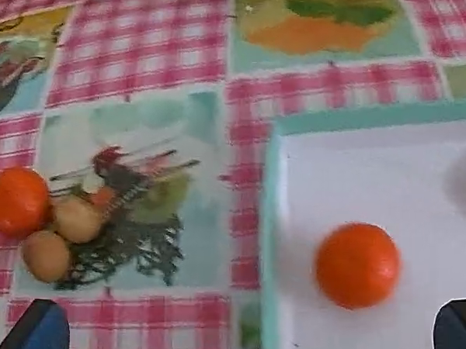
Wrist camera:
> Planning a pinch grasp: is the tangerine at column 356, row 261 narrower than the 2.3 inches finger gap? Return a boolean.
true
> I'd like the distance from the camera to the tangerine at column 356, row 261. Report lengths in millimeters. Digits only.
180
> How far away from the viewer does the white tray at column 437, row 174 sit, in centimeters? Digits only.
22.4
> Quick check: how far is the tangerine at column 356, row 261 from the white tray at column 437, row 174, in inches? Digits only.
3.0
